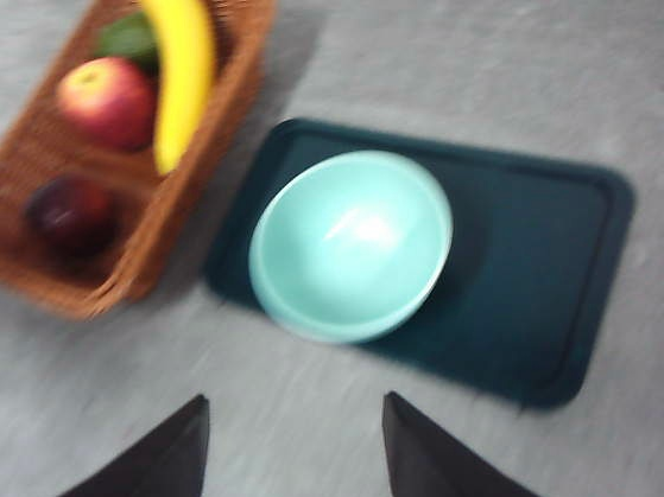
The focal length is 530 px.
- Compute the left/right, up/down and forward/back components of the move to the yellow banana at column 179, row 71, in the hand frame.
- That's 8.8 cm to the left, 7.4 cm up and 34.3 cm forward.
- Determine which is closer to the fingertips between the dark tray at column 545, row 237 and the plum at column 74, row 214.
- It would be the dark tray.
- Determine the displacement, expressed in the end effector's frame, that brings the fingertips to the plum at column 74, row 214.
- The TCP reaches the plum at column 74, row 214 after a tool-frame translation of 16.7 cm to the left, 2.7 cm down and 29.7 cm forward.
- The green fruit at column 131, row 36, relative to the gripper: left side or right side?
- Left, I think.
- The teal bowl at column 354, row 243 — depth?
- About 38.1 cm.
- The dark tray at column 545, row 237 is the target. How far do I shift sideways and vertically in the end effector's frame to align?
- Aligning the claw with the dark tray at column 545, row 237 in the end effector's frame takes 16.2 cm to the right and 2.6 cm down.
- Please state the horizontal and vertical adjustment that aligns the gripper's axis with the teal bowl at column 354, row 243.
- To line the gripper up with the teal bowl at column 354, row 243 in its own frame, it should move 4.3 cm to the right and 4.0 cm down.
